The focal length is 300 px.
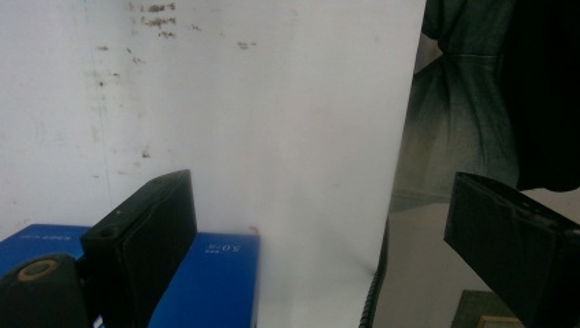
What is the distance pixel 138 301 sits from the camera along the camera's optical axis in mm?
66

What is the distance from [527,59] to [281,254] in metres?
0.368

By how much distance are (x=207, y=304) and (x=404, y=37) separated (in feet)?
0.943

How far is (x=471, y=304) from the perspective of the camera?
1186mm

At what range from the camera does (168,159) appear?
0.983ft

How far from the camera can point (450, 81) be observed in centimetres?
43.6

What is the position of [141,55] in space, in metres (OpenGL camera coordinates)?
(-0.136, 0.100, -0.270)

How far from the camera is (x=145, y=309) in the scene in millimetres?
69

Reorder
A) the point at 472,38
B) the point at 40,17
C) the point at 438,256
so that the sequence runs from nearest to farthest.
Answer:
the point at 40,17
the point at 472,38
the point at 438,256

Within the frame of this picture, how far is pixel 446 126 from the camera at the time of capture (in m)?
0.421

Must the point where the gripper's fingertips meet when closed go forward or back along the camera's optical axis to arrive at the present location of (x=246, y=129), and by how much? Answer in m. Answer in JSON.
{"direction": "forward", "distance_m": 0.181}

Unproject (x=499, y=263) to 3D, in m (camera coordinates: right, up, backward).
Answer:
(0.053, -0.025, -0.074)

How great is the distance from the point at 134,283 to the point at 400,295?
1.287 meters

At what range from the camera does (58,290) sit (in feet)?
0.174

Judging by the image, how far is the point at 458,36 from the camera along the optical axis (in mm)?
416

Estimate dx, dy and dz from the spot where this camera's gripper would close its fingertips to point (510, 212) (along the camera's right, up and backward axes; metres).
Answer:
(0.042, -0.004, 0.044)

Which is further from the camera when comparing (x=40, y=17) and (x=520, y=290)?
(x=40, y=17)

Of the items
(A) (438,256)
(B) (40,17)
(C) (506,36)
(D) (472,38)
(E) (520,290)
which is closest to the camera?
(E) (520,290)

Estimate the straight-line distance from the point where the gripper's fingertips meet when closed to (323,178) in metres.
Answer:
0.201

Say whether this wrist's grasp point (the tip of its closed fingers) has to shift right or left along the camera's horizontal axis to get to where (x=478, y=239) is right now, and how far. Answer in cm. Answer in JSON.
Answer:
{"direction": "right", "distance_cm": 4.2}

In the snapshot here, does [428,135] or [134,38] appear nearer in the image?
[134,38]

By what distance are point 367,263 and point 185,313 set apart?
0.212 metres

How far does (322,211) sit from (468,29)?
1.063 feet

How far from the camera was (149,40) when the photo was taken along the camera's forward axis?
0.874 feet

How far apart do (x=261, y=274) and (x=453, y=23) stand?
0.421m

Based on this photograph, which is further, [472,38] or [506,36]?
[472,38]

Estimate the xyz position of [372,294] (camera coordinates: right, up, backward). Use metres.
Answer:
(0.080, -0.126, -0.286)
